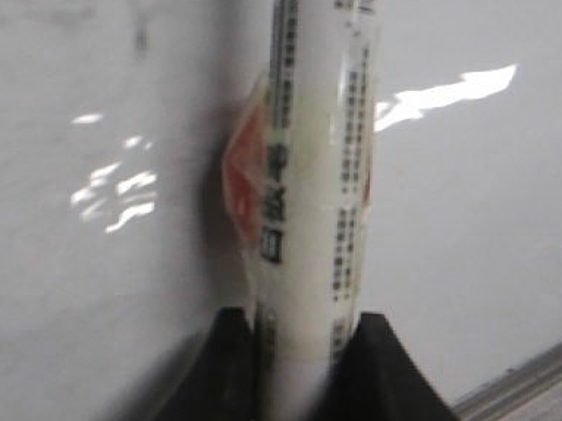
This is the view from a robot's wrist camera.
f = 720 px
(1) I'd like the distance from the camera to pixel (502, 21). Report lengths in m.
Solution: 0.165 metres
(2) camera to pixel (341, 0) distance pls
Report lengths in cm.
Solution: 10.0 centimetres
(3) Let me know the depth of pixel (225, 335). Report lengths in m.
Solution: 0.104 metres
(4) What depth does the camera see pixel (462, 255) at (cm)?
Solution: 16.8 centimetres
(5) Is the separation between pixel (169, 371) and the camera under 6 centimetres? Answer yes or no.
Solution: No
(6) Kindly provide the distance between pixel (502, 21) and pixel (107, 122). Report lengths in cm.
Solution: 9.5 centimetres
